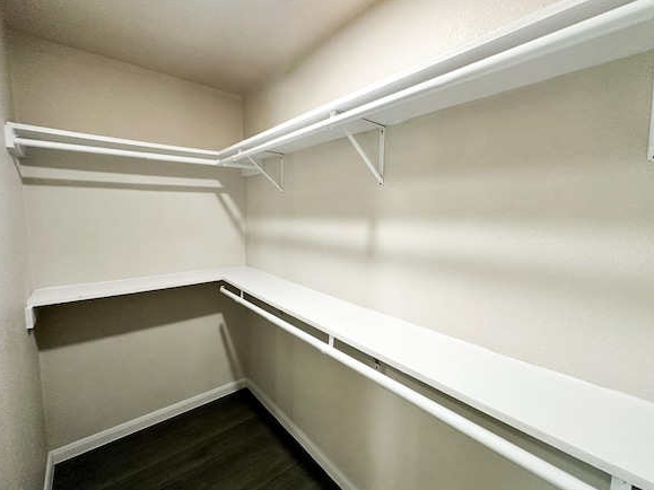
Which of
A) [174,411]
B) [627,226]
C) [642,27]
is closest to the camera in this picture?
[642,27]

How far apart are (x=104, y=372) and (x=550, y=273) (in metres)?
2.53

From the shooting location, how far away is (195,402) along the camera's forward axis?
2.24 meters

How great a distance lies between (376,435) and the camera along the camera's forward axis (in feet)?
4.31

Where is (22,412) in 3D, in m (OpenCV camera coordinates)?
(-1.28, 0.71, 1.21)

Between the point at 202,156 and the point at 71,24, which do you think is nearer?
the point at 71,24

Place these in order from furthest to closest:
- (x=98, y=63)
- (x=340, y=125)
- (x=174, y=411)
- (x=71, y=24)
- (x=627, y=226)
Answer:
(x=174, y=411) > (x=98, y=63) > (x=71, y=24) > (x=340, y=125) > (x=627, y=226)

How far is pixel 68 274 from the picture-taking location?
172cm

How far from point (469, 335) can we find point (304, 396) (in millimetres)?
1271

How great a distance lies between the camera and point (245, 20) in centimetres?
137

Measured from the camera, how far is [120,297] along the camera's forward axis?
6.32 feet

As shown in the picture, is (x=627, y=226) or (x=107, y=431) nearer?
(x=627, y=226)

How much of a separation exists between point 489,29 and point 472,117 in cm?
27

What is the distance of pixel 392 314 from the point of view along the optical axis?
1.19 m

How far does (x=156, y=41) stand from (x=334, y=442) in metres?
2.48

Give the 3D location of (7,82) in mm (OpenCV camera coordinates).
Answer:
(-1547, -787, 1408)

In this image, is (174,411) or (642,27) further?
(174,411)

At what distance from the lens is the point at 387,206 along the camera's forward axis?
1187 millimetres

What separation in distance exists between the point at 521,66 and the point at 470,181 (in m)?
0.34

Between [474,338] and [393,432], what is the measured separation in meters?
0.65

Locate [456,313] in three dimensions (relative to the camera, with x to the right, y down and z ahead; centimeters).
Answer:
(47, 25, 97)

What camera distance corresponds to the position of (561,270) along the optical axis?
0.73 metres

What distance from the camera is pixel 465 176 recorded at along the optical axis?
0.93 metres
